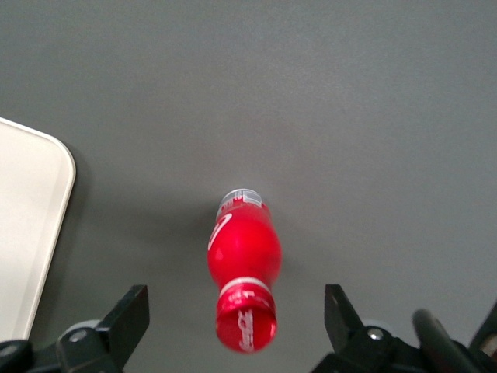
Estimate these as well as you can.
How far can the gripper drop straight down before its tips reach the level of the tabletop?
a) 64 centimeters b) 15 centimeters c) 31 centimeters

b

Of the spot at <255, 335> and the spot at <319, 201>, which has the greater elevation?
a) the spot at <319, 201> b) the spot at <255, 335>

b

